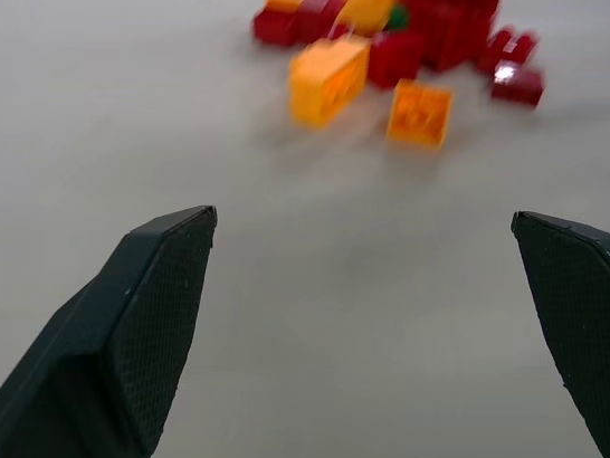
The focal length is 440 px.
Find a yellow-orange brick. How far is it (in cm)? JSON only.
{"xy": [327, 74], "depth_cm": 23.0}
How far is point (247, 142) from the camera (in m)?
0.234
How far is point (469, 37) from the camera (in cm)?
29.8
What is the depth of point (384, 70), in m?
0.268
